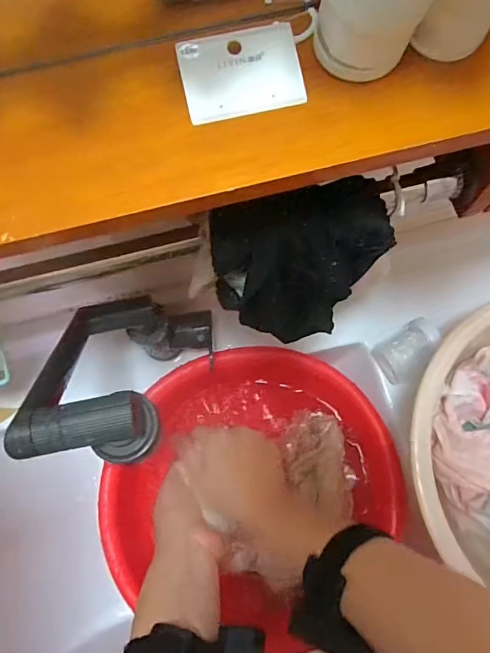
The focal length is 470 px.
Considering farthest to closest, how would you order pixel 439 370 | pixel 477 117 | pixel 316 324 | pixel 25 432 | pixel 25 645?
1. pixel 25 645
2. pixel 439 370
3. pixel 316 324
4. pixel 25 432
5. pixel 477 117

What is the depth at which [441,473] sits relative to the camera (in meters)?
0.47

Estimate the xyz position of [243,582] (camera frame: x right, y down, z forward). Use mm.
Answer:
(-2, 299, 547)

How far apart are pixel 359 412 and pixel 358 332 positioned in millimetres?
99

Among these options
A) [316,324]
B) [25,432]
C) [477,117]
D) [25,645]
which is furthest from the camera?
[25,645]

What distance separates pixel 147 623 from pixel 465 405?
34.3 cm

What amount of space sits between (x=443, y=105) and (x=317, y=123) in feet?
0.19

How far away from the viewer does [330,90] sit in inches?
8.46

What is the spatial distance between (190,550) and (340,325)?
30.4 centimetres

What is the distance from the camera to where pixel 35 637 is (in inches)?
21.34

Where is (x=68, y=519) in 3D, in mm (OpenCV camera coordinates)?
(-222, 243, 590)

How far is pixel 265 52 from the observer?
215mm

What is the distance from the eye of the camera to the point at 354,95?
21.5cm

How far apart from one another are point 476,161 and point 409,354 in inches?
11.65

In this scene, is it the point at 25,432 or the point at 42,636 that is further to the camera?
the point at 42,636

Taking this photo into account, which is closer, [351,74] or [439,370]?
[351,74]

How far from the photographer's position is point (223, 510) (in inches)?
17.43

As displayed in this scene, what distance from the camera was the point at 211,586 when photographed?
0.41 meters

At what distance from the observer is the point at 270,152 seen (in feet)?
0.69

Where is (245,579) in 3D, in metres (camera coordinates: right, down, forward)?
(0.000, 0.296, 0.548)

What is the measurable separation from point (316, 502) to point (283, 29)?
50.4cm

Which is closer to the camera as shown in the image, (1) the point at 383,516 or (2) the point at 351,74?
(2) the point at 351,74

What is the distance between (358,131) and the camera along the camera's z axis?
21.0 cm
